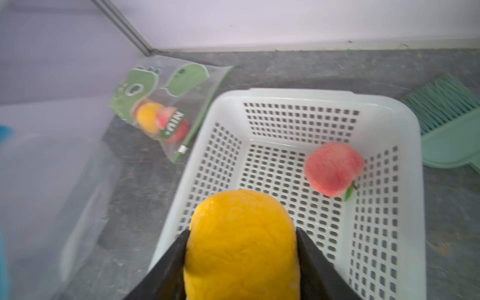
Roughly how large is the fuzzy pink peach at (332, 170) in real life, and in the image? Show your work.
Physical size ≈ 7.2 cm
Edge pixels: (324, 195), (342, 143)
Size in pixels = √((342 - 324)² + (195 - 143)²) = 55 px
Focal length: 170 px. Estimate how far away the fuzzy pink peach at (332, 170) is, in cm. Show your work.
Depth = focal length · physical size / size in pixels = 170 · 7.2 / 55 = 22.3 cm
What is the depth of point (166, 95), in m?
0.418
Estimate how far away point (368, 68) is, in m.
0.324
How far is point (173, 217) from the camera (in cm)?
23.5
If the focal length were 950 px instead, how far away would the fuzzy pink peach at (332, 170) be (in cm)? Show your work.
Depth = focal length · physical size / size in pixels = 950 · 7.2 / 55 = 124.4 cm
